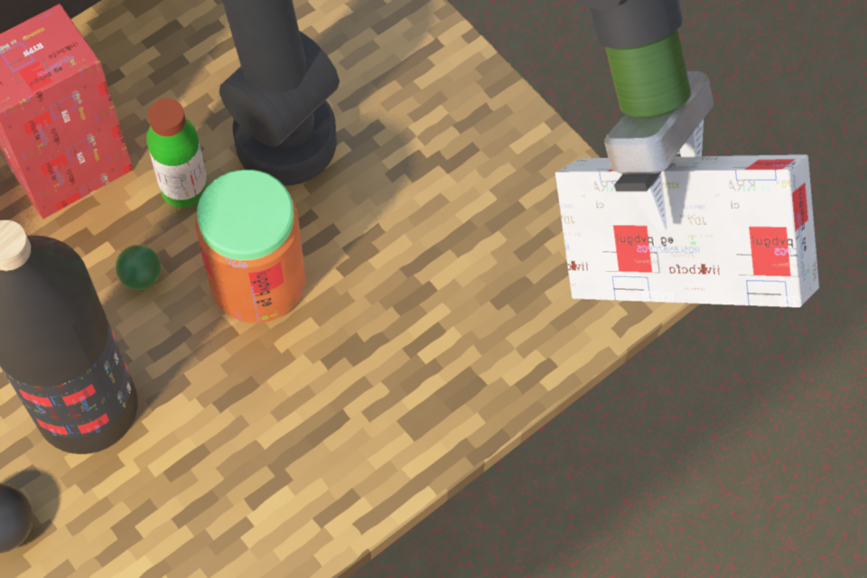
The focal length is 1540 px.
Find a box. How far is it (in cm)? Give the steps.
Pixel: (705, 239)
Edges: (564, 234), (814, 230)
Apparent size = √((814 - 564)² + (234 - 230)²) = 250 px
True size ≈ 16.9 cm
Distance = focal length · true size / apparent size = 1540 · 16.9 / 250 = 104.1 cm
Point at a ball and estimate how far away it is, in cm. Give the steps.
Pixel: (137, 266)
Edges: (115, 267), (160, 267)
Apparent size = 160 - 115 = 45 px
True size ≈ 3.9 cm
Distance = focal length · true size / apparent size = 1540 · 3.9 / 45 = 133.5 cm
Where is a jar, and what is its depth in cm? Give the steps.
Pixel: (251, 246)
Edges: (201, 252), (300, 240)
Apparent size = √((300 - 201)² + (252 - 240)²) = 100 px
True size ≈ 8.1 cm
Distance = focal length · true size / apparent size = 1540 · 8.1 / 100 = 124.7 cm
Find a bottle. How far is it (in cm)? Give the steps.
Pixel: (175, 153)
Edges: (152, 159), (200, 146)
Apparent size = √((200 - 152)² + (159 - 146)²) = 50 px
True size ≈ 4.2 cm
Distance = focal length · true size / apparent size = 1540 · 4.2 / 50 = 129.4 cm
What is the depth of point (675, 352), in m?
2.17
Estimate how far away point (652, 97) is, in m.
0.96
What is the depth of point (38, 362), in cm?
111.2
